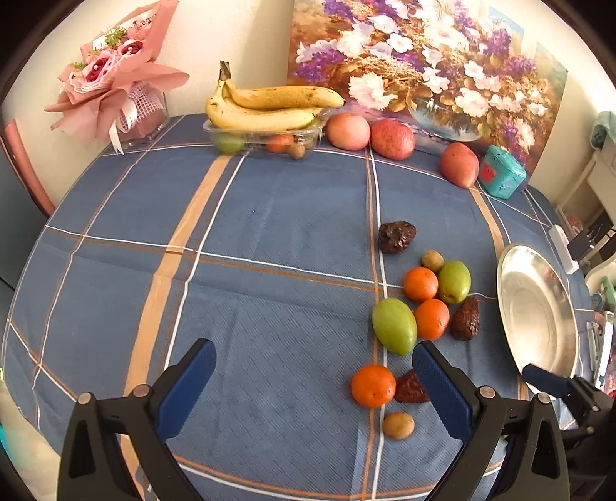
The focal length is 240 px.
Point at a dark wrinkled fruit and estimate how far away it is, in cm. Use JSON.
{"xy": [396, 235], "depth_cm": 23.6}
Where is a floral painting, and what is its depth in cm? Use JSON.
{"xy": [433, 91], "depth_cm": 29.3}
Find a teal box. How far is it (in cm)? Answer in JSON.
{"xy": [501, 174], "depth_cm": 31.0}
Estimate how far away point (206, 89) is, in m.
0.375
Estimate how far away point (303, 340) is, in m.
0.202
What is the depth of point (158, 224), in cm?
25.4
